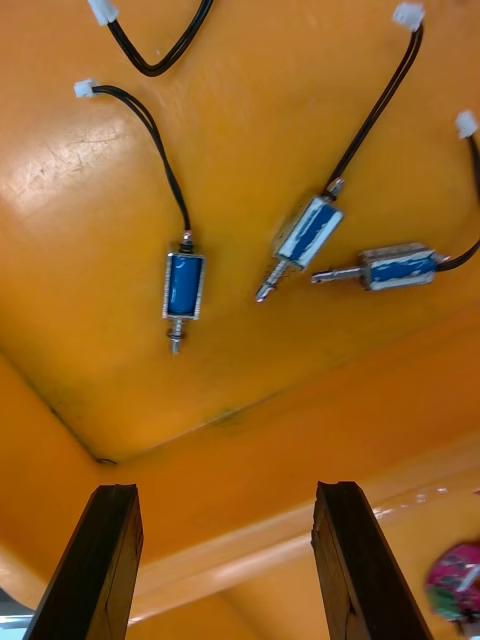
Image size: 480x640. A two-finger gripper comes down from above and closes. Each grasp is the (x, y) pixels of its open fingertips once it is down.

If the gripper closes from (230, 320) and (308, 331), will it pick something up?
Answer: No

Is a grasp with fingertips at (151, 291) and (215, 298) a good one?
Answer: Yes

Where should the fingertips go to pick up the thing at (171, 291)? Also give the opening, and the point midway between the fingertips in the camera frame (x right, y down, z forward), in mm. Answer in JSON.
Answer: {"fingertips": [[142, 274], [227, 284]], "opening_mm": 38, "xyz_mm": [-20, -14, 176]}

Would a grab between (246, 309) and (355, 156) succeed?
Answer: Yes

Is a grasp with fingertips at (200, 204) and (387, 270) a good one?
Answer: No

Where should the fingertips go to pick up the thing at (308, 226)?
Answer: [[259, 218], [332, 262]]

